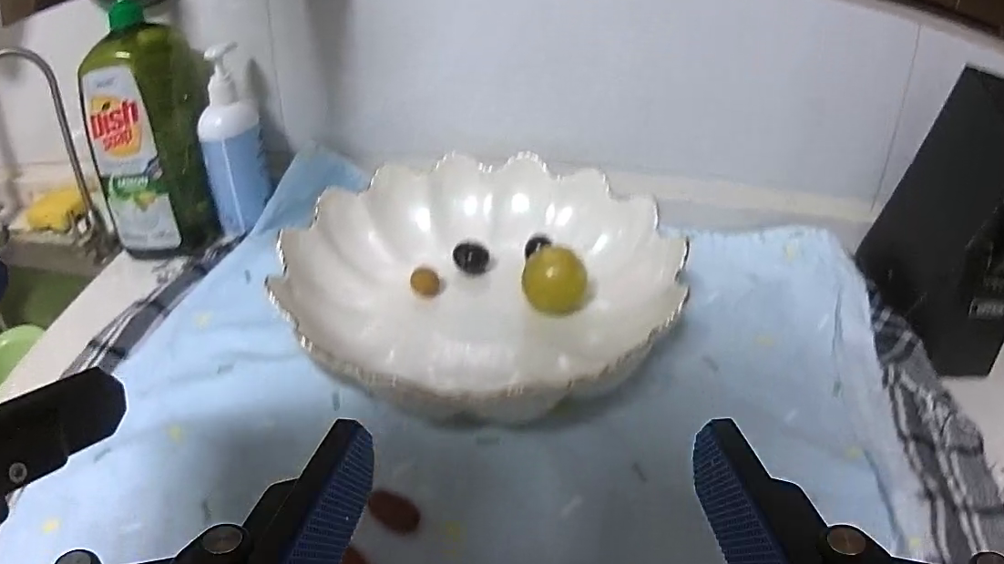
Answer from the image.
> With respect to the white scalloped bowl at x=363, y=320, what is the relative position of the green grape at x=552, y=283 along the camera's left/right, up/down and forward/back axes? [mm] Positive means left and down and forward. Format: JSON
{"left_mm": -138, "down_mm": -27, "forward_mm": -2}
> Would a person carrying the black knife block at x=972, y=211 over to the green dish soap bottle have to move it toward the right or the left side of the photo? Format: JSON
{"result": "left"}
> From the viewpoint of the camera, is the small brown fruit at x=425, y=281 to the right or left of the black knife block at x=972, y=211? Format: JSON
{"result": "left"}
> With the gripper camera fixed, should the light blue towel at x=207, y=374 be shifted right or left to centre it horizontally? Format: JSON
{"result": "right"}
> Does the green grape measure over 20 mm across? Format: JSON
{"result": true}
